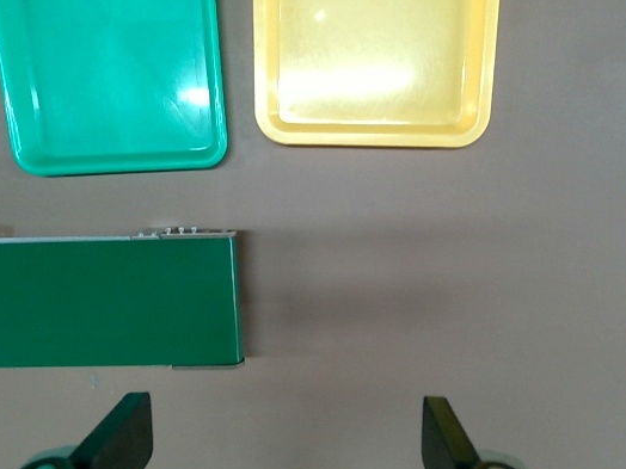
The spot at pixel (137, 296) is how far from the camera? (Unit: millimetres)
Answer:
520 millimeters
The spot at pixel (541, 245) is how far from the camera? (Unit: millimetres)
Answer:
562 millimeters
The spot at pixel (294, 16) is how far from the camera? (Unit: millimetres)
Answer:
524 millimeters
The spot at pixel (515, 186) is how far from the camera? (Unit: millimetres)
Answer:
550 millimeters
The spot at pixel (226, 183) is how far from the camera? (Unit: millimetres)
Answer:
561 millimeters
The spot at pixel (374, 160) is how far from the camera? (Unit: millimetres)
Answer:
550 millimeters
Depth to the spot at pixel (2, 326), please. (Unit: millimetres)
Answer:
529 millimeters
